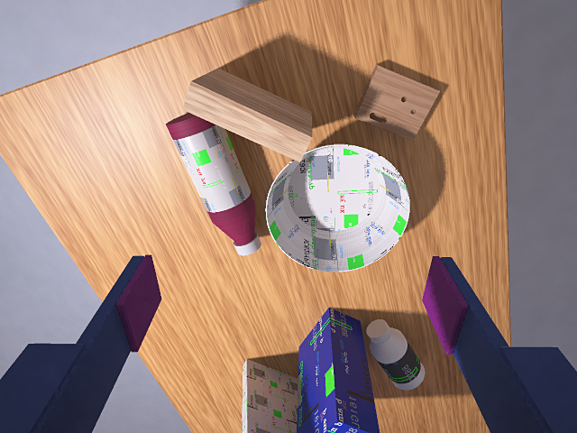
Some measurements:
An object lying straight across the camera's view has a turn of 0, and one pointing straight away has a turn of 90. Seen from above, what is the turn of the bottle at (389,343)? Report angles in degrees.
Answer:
58
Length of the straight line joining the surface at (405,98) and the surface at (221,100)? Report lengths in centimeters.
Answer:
18.4
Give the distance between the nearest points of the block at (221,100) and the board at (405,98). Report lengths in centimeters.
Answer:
4.3
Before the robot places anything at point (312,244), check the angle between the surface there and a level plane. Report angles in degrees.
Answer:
70
